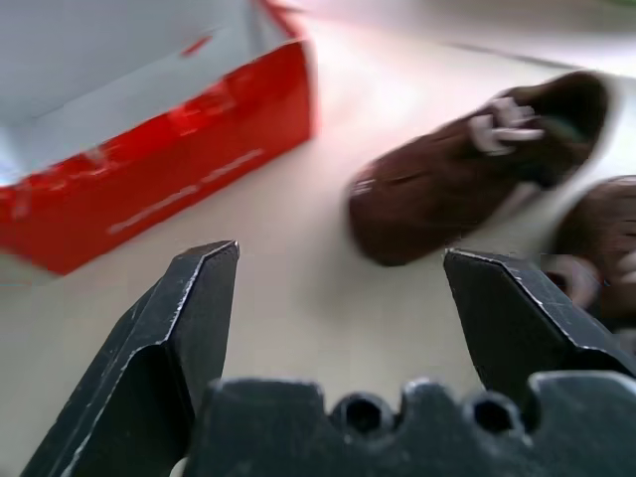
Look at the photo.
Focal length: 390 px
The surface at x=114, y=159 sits 20.3 centimetres from the camera.
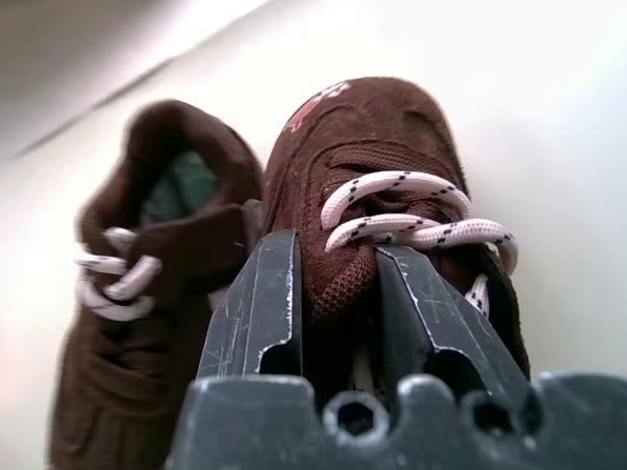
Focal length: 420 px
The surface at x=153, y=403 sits 13.7 centimetres from the camera.
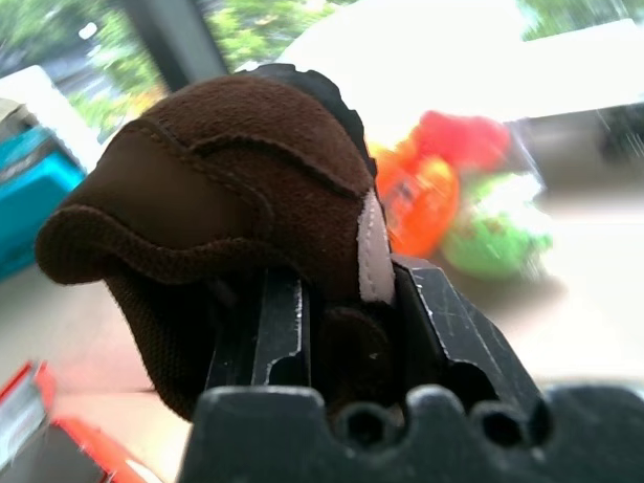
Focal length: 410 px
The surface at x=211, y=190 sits 7.8 centimetres from the camera.
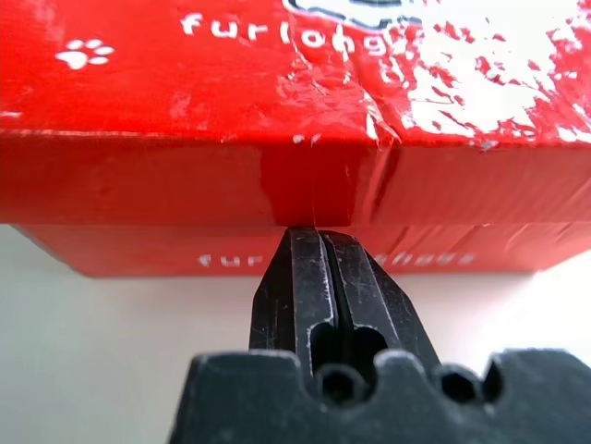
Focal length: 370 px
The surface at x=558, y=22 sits 10.2 centimetres from the camera.
